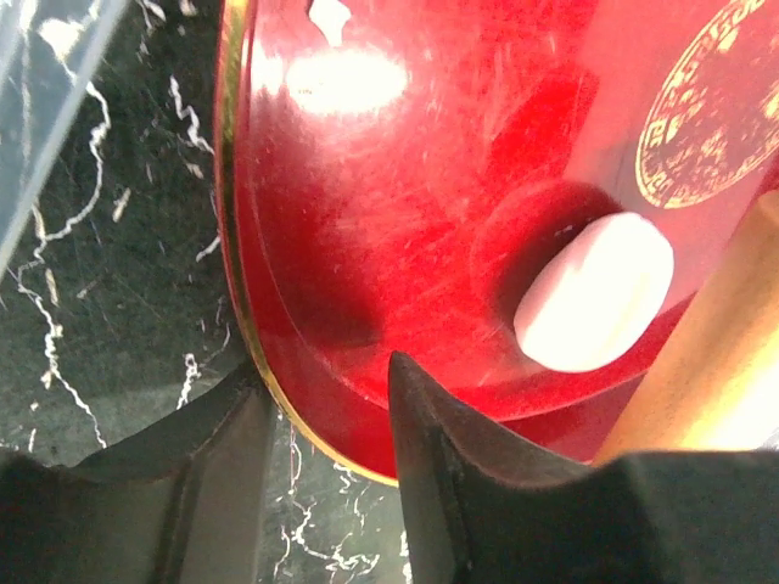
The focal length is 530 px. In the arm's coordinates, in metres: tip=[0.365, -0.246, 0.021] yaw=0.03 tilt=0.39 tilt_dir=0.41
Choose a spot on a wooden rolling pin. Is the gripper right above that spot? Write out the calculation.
Wooden rolling pin: at (772, 321)
Going straight down, the gripper lands at: (329, 356)
Gap right in the picture ≈ 0.085 m
Gap up in the picture ≈ 0.032 m
Picture right, in the arm's axes = (cos(yaw), sin(yaw)) = (cos(0.03), sin(0.03)) = (1.000, 0.030)
Picture up, in the arm's axes = (-sin(yaw), cos(yaw)) = (-0.030, 1.000)
Move = gap right * picture right + gap up * picture up = 0.085 * (1.000, 0.030) + 0.032 * (-0.030, 1.000) = (0.084, 0.035) m
Target = tip + move = (0.365, -0.246) + (0.084, 0.035) = (0.449, -0.211) m
Distance to move = sqrt(0.084^2 + 0.035^2) = 0.091 m
Lined up (within 0.02 m)? 0.091 >= 0.02, so no
